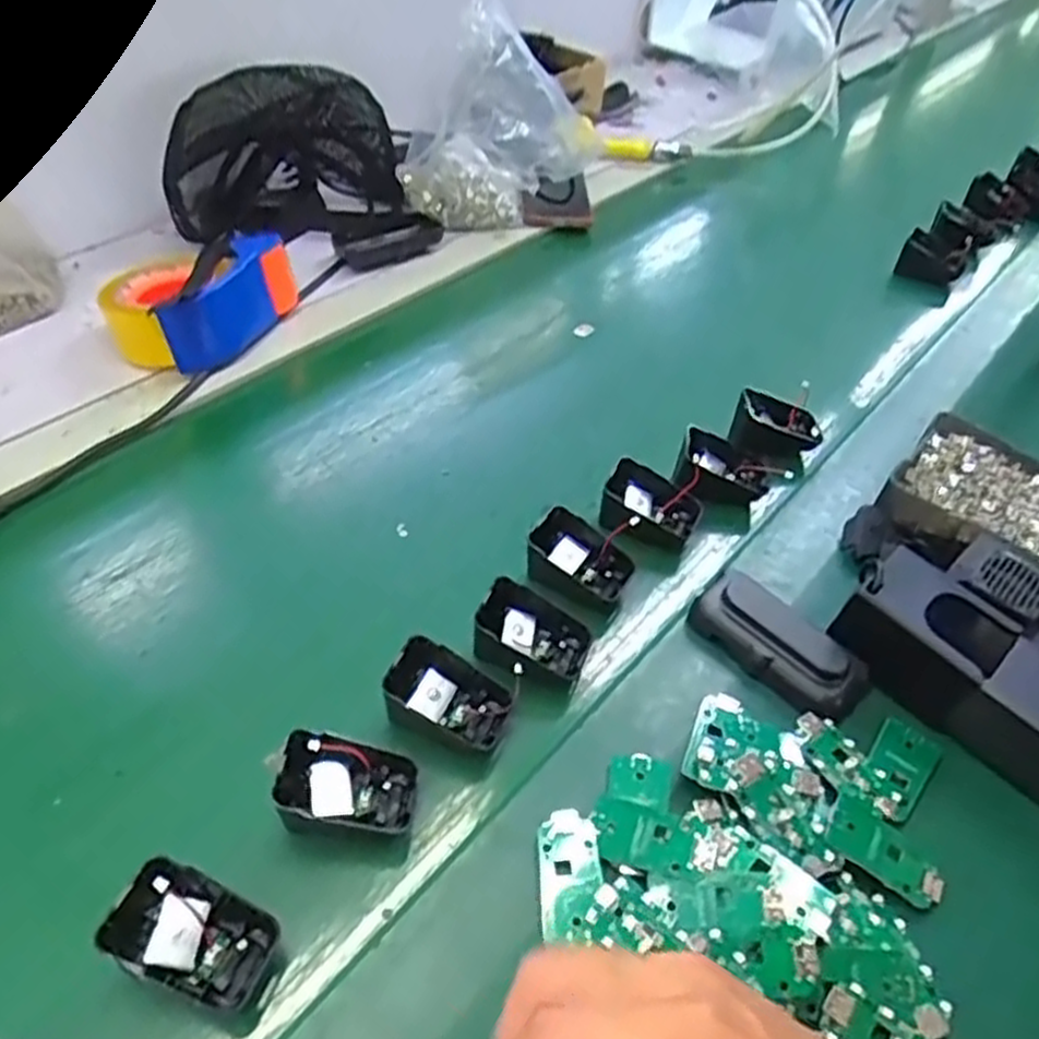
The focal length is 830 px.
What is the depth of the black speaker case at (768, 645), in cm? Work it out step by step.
Edge pixels: (705, 590), (855, 707)
True size: about 11.6 cm
Size in pixels = sqrt((855 - 705)^2 + (707 - 590)^2) = 190 px
Depth = focal length * true size / size in pixels = 830 * 11.6 / 190 = 50.7 cm
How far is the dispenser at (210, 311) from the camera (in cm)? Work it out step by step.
Edge pixels: (114, 339), (295, 278)
True size: about 16.2 cm
Size in pixels = sqrt((295 - 114)^2 + (339 - 278)^2) = 191 px
Depth = focal length * true size / size in pixels = 830 * 16.2 / 191 = 70.4 cm
